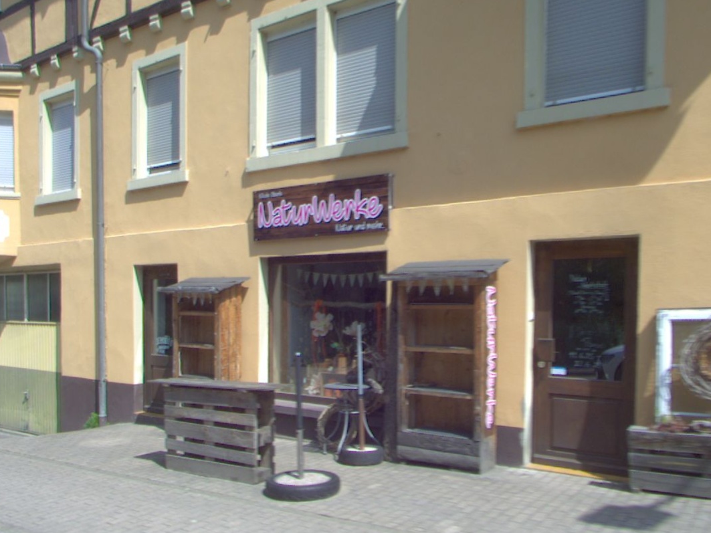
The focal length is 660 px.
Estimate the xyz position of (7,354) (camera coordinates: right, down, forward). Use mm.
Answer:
(-6625, 1616, 12265)

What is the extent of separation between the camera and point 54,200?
36.0 feet

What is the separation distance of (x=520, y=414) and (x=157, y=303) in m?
6.06

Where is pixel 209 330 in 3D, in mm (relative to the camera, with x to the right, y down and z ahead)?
(-1935, 819, 8617)

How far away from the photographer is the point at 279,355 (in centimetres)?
844

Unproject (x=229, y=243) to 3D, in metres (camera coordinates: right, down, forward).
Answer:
(-1.64, -0.28, 8.56)

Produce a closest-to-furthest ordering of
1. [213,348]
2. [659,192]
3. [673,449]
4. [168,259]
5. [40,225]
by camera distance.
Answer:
[673,449]
[659,192]
[213,348]
[168,259]
[40,225]

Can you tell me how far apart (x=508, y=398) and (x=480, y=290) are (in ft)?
3.58

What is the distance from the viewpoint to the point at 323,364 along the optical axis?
26.5 feet

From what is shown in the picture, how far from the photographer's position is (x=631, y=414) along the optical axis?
5.84 metres

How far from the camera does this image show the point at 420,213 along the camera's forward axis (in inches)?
272

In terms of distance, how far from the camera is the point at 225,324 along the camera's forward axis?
8.00m

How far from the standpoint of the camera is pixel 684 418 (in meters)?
5.32

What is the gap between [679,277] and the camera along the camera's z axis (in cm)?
551

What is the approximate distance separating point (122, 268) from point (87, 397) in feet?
7.17

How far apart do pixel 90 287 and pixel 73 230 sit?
3.44 ft

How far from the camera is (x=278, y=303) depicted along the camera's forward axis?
854 centimetres

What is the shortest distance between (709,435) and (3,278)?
1215cm

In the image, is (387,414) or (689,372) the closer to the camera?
(689,372)

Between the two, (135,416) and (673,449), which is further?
(135,416)

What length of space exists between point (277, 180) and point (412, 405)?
3.20m

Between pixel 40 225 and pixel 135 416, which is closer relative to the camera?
pixel 135 416

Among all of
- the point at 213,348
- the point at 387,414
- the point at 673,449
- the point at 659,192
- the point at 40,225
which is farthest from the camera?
the point at 40,225
